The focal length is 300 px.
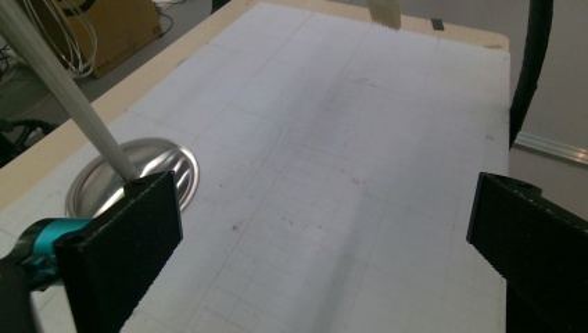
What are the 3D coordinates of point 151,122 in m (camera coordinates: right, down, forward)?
(-0.198, -0.060, 0.417)

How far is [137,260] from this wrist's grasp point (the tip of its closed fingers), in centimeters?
6.4

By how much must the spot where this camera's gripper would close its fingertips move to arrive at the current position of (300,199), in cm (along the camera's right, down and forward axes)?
(-0.3, 2.9, 22.3)

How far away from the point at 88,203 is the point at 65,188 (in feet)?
0.16

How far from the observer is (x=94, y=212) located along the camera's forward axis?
319 mm

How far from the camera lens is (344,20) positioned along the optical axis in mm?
597

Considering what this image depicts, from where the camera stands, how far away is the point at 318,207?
0.33 m

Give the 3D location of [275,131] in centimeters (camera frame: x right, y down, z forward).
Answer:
(-2.6, -4.7, 40.5)

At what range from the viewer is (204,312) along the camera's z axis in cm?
26.3

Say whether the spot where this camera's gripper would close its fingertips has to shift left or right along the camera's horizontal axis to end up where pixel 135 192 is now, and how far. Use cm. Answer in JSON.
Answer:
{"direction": "left", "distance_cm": 5.1}

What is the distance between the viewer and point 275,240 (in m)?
0.31

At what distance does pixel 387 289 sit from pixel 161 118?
358 millimetres

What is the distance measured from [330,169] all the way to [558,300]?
0.987ft

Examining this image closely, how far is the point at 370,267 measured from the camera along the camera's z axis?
28.8 cm

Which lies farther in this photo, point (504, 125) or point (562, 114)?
point (562, 114)

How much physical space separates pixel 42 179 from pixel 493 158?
551 millimetres

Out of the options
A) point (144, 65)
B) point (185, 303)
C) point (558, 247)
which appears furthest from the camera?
point (144, 65)

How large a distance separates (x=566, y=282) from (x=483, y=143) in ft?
1.25

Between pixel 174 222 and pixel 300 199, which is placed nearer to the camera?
pixel 174 222

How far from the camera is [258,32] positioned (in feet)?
1.86

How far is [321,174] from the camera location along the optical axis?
14.12 inches

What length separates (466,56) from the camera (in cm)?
51.3

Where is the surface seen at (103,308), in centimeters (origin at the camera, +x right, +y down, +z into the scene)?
(-3.9, 2.9, 6.0)

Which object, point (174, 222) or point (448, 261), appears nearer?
point (174, 222)

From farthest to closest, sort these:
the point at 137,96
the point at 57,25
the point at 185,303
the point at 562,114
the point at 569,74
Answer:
the point at 57,25 → the point at 562,114 → the point at 569,74 → the point at 137,96 → the point at 185,303

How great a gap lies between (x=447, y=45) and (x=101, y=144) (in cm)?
55.9

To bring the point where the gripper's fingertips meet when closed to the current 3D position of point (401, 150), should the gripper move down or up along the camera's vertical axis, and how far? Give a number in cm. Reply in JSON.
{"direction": "up", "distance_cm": 2.7}
